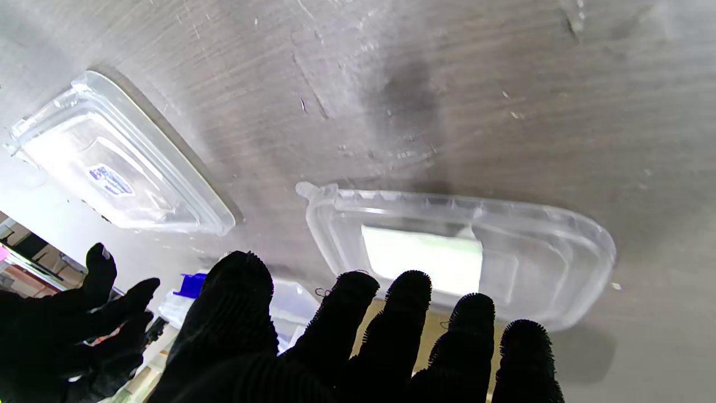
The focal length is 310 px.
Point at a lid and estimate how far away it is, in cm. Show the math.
Location: (535, 262)
Opposite edges: (308, 225), (608, 278)
Size in pixels = √((608 - 308)² + (278 - 225)²) = 305 px
Actual size ≈ 18.2 cm
Depth = focal length × actual size / size in pixels = 310 × 18.2 / 305 = 18.5 cm
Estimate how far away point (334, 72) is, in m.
0.131
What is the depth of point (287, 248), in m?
0.274
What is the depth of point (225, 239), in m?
0.315
